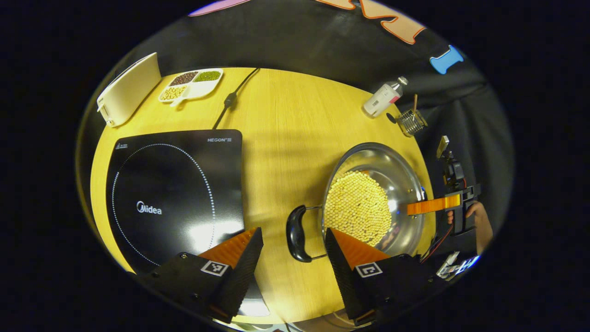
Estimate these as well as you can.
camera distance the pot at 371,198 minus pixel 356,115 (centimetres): -10
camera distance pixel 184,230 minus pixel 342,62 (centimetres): -20
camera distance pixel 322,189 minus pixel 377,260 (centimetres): 18
